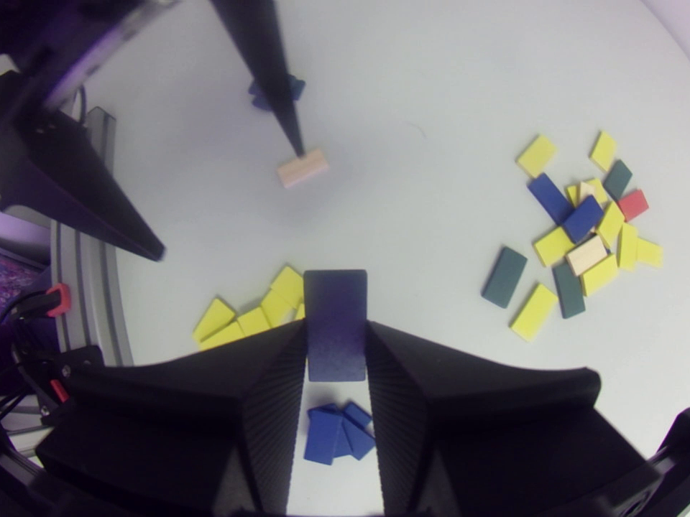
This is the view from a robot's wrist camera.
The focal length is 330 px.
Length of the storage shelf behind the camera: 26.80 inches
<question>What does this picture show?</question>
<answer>A black gripper holds a dark block above a white surface scattered with small colored blocks, with another dark robotic gripper reaching in from the upper left.</answer>
<question>Looking at this photo, what's the depth of the blue brick seen at 337,323? Report lengths in millimetres. Answer in JSON.</question>
<answer>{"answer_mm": 130}</answer>
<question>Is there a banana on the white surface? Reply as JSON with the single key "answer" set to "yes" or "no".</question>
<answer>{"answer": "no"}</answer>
<question>Can you estimate how far the point at 352,189 is from the blue brick seen at 337,323? Report lengths in millimetres. Answer in JSON.</question>
<answer>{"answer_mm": 147}</answer>
<question>Estimate how far from the lens the point at 295,38 is. Report lengths in millimetres. Answer in JSON.</question>
<answer>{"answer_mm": 291}</answer>
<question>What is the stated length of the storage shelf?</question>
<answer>The storage shelf's stated length is 26.80 inches.</answer>
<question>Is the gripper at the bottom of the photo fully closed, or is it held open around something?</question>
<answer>Held open around a block</answer>
